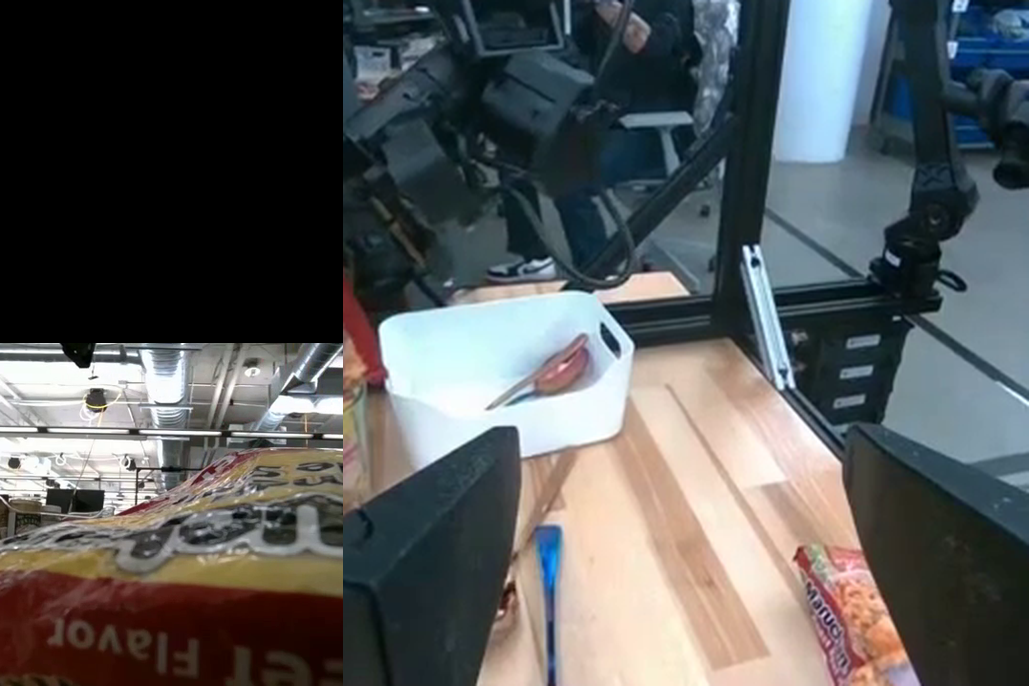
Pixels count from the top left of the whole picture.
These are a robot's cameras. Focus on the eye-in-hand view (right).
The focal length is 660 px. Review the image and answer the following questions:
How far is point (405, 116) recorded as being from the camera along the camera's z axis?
0.382m

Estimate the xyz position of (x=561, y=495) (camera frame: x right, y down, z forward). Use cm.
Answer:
(-9.9, 12.0, 50.9)

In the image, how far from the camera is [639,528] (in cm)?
48.6

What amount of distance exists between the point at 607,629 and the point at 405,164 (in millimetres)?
307

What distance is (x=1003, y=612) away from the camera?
0.072 metres

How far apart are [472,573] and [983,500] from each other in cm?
6.2

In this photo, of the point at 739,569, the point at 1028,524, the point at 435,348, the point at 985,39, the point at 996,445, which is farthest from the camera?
the point at 985,39

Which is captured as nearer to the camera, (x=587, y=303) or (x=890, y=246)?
(x=587, y=303)

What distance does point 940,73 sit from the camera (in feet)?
2.325

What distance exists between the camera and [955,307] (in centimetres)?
303.8

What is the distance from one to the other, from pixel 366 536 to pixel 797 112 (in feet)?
15.939

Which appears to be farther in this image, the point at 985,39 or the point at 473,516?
the point at 985,39

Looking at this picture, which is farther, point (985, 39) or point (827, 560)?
point (985, 39)

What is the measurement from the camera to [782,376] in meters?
0.679

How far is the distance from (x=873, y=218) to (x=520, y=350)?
11.738 feet

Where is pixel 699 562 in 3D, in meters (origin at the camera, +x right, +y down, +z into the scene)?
(0.008, 0.155, 0.463)

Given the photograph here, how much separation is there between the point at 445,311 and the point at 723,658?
38.0 cm

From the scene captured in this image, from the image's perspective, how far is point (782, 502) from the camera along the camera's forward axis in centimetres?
52.5

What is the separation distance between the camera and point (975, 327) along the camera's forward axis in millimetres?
2884

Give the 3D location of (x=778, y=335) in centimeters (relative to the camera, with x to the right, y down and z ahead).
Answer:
(9.3, -0.7, 69.0)

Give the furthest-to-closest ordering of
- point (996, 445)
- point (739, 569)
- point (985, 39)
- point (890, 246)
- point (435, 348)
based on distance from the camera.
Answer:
point (985, 39) > point (996, 445) > point (890, 246) > point (435, 348) > point (739, 569)

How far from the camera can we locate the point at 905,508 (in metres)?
0.090

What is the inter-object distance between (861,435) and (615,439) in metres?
0.486
